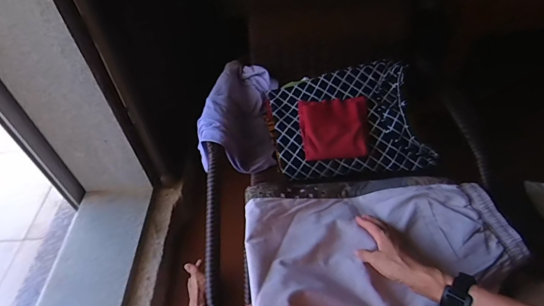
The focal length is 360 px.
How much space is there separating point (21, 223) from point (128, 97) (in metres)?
0.591

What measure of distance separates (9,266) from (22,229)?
117 mm

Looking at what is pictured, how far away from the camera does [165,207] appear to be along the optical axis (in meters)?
1.121

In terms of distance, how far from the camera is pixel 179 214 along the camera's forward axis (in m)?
1.111

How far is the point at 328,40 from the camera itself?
1.053m

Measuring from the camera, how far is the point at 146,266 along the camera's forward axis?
1004mm

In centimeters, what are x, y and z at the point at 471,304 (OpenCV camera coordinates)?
(26.2, 19.9, 45.4)

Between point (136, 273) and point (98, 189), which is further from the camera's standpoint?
point (98, 189)

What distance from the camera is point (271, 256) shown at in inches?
24.15

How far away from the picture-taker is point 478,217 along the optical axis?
1.995 ft

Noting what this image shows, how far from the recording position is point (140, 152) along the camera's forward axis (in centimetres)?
104.7

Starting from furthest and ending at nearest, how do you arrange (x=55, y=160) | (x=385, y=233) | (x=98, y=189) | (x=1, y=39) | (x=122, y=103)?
(x=98, y=189), (x=55, y=160), (x=122, y=103), (x=1, y=39), (x=385, y=233)

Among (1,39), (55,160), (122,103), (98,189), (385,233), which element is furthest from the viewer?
(98,189)

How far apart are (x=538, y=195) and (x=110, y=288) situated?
132.5 cm

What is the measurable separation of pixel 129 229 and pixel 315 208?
61.8 centimetres

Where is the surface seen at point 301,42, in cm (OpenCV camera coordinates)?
(9.4, -34.5, 110.8)

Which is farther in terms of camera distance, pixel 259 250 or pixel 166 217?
pixel 166 217

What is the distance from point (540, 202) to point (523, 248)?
72.3cm

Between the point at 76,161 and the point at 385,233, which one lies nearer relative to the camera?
the point at 385,233

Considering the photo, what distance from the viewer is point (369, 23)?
0.941 meters

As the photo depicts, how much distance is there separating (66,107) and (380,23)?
0.820 meters

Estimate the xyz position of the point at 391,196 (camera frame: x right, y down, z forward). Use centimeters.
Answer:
(23.0, 8.4, 67.1)

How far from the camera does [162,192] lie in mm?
1149
